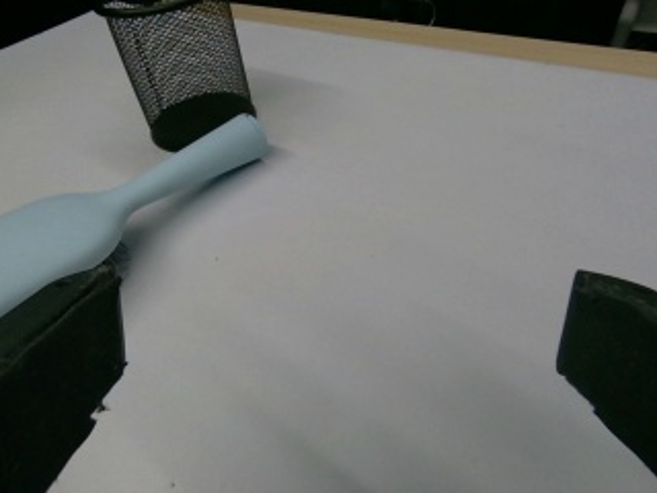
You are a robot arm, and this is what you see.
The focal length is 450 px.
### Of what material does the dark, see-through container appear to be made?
Metal wire mesh

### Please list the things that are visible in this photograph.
The photograph shows a light blue object with a narrow neck, a black mesh container, a pale tabletop and two dark gripper fingers.

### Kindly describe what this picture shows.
A light blue object with a tapered neck lies beside a black mesh container on a pale surface, with dark gripper fingers at the left and right edges.

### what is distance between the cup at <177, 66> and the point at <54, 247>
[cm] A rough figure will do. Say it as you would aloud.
Fourteen centimetres

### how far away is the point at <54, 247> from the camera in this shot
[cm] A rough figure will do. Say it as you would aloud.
Twenty centimetres

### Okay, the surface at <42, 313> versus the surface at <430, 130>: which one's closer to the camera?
The surface at <42, 313>

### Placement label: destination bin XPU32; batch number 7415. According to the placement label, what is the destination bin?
The destination bin is XPU32.

